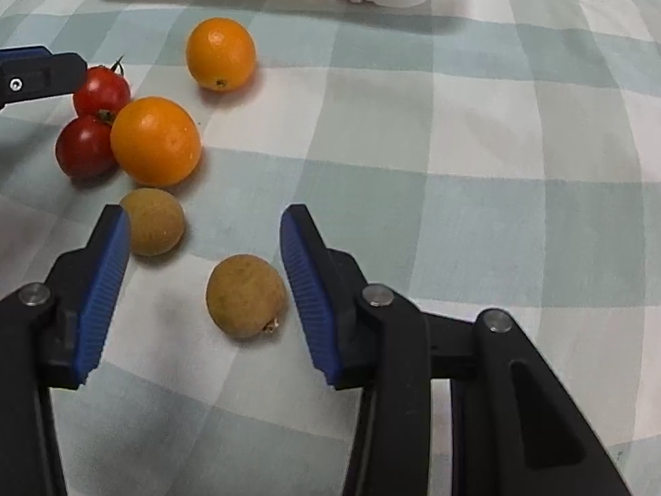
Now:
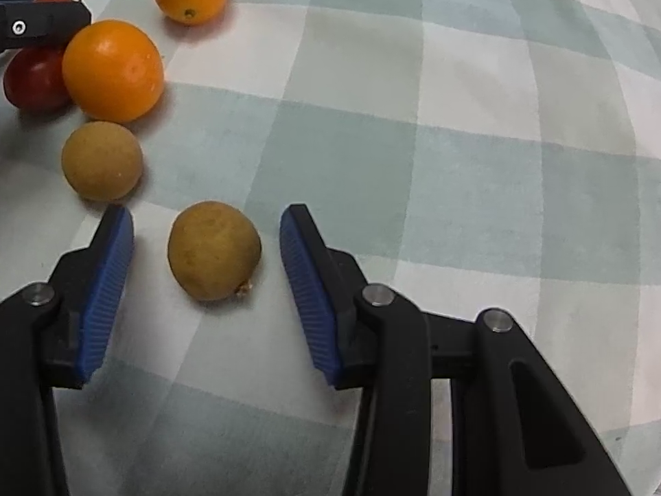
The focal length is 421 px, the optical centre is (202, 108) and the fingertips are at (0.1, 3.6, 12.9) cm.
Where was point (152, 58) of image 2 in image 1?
[189, 129]
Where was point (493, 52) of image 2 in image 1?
[501, 97]
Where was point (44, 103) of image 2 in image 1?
[94, 169]
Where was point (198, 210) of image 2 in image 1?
[231, 262]
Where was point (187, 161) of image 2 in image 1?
[224, 218]
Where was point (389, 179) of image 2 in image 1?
[401, 226]
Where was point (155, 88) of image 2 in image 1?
[193, 156]
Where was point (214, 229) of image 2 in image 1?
[244, 277]
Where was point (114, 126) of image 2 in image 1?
[158, 191]
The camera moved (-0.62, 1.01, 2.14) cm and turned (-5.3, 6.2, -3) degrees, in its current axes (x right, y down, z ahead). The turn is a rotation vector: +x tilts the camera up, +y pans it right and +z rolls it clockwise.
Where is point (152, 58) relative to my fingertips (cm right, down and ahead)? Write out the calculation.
In image 1: (189, 129)
Lens distortion: small
With the camera's turn undone = (189, 129) rotated by (5.3, -6.2, 3) degrees = (143, 88)
Parallax in y = 88 - 58 = 30 px
Pixels from centre = 88 - 108 = -20 px
Depth = (focal length * move down - pixels from centre * move ahead) / parallax = (421 * 1.01 - (-20) * 2.14) / 30 = (425.21 - (-42.8)) / 30 = 468.01 / 30 = 15.6 cm
Right of the camera = (x - centre x) * depth / focal length = (152 - 202) * 15.6 / 421 = -1.9 cm
Down from the camera = (y - centre y) * depth / focal length = (58 - 108) * 15.6 / 421 = -1.9 cm
From the fingertips = (right, down, depth) - fingertips = (-1.9, -1.9, 15.6) - (0.1, 3.6, 12.9) = (-2.0, -5.5, 2.7) cm
Between the fingers? no
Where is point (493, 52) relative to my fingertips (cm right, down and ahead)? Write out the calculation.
In image 1: (501, 97)
Lens distortion: large, but it mostly cancels out here
With the camera's turn undone = (501, 97) rotated by (5.3, -6.2, 3) degrees = (439, 73)
Parallax in x = 439 - 493 = -54 px
Pixels from centre = 439 - 202 = 237 px
Depth = (focal length * move right - pixels from centre * move ahead) / parallax = (421 * (-0.62) - 237 * 2.14) / (-54) = (-261.02 - 507.18) / (-54) = -768.2 / (-54) = 14.2 cm
Right of the camera ~ 11.9 cm
Down from the camera ~ -2.3 cm
From the fingertips = (right, down, depth) - fingertips = (11.9, -2.3, 14.2) - (0.1, 3.6, 12.9) = (11.8, -5.9, 1.3) cm
Between the fingers? no
